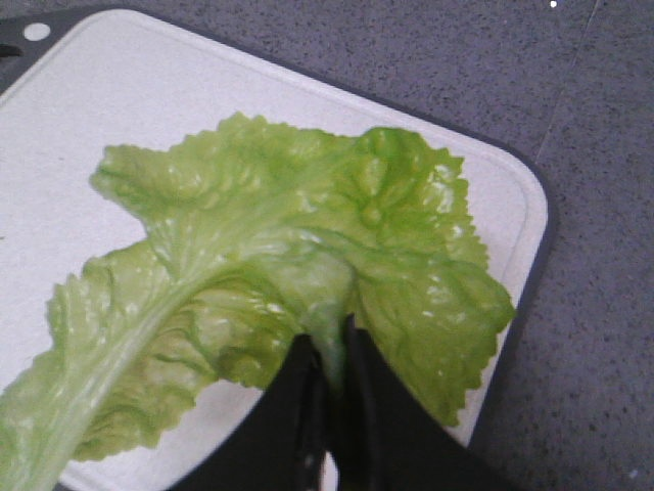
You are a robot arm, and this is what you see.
Measured from the camera, the point at column 604, row 30 is 32.4 centimeters away.
The ruffled green lettuce seen at column 297, row 256 lies at roughly 13.2 centimeters from the camera.
The point at column 373, row 332 is at a depth of 12.9 centimeters.
